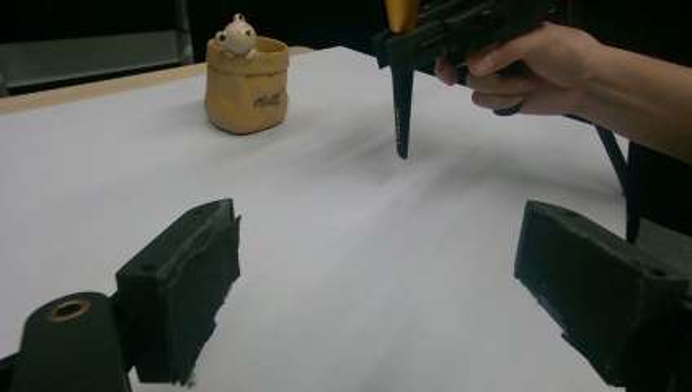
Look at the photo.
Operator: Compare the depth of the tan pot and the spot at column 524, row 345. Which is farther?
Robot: The tan pot, I'd say.
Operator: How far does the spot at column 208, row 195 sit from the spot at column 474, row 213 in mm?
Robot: That's roughly 218 millimetres.
